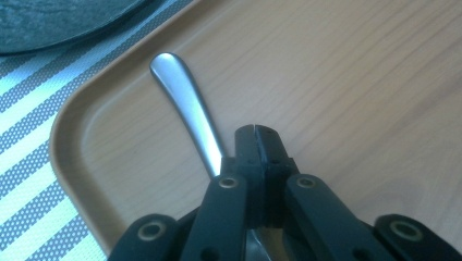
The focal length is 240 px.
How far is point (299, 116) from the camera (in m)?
0.12
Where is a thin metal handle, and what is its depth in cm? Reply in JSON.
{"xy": [172, 74], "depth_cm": 12.4}
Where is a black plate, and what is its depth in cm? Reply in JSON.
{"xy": [43, 24], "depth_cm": 13.1}
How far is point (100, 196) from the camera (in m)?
0.11
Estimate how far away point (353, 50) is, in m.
0.13
